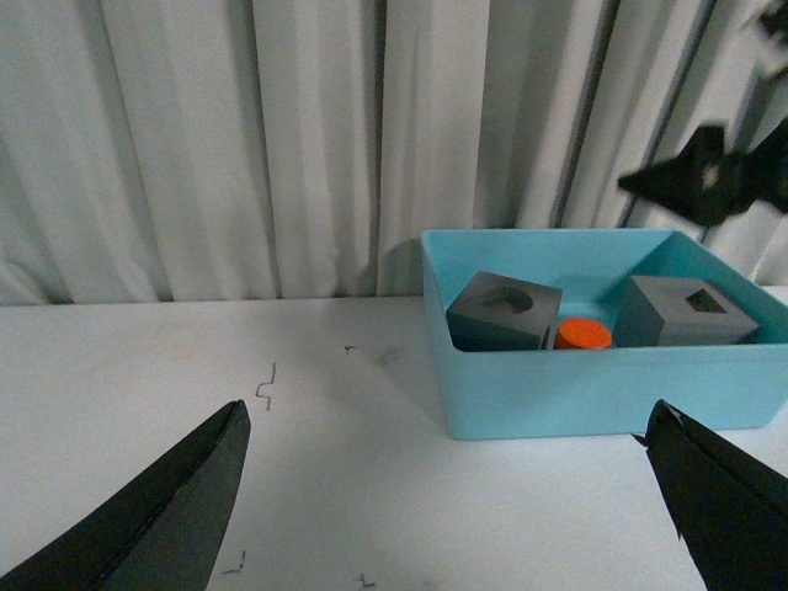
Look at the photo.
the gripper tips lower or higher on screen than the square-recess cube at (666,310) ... lower
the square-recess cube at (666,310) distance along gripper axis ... 0.319 m
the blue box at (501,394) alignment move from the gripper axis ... 0.078 m to the right / 0.193 m down
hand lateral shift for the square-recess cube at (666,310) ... 0.250 m to the right
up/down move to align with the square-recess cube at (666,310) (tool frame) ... 0.169 m down
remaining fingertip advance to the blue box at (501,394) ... 0.228 m
